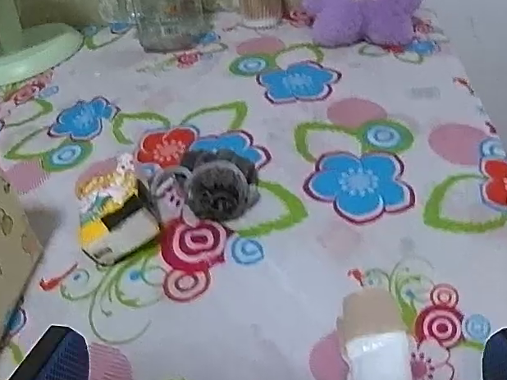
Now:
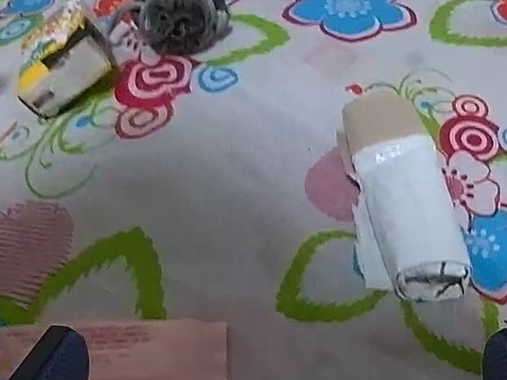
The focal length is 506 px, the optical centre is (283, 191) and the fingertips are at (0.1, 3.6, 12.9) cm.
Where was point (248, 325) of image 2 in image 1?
out of view
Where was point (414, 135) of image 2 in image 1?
[392, 332]
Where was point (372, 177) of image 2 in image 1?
[358, 362]
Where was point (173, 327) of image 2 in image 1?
out of view
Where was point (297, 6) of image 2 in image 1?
[316, 178]
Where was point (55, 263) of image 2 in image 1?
out of view
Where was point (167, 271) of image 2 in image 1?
out of view
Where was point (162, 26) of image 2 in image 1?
[203, 200]
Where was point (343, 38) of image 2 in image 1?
[351, 219]
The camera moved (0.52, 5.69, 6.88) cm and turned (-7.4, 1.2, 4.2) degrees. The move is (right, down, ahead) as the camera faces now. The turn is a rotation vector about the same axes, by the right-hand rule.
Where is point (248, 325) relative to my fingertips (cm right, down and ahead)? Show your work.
Same point in image 1: out of view, so can't triangulate
Estimated depth ≈ 15.9 cm
Right of the camera = (x − centre x) × depth / focal length = (248 − 283) × 15.9 / 506 = -1.1 cm
Down from the camera = (y − centre y) × depth / focal length = (325 − 191) × 15.9 / 506 = 4.2 cm
Offset = (right, down, depth) − fingertips = (-1.1, 4.2, 15.9) − (0.1, 3.6, 12.9) = (-1.2, 0.6, 3.0) cm
Between the fingers? no
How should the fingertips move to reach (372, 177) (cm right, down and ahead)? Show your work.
Same point in image 1: (358, 362)
Lens distortion: too large to triangulate
Estimated depth ≈ 18.1 cm
Right of the camera = (x − centre x) × depth / focal length = (372 − 283) × 18.1 / 506 = 3.2 cm
Down from the camera = (y − centre y) × depth / focal length = (177 − 191) × 18.1 / 506 = -0.5 cm
Offset = (right, down, depth) − fingertips = (3.2, -0.5, 18.1) − (0.1, 3.6, 12.9) = (3.1, -4.1, 5.2) cm
Between the fingers? no
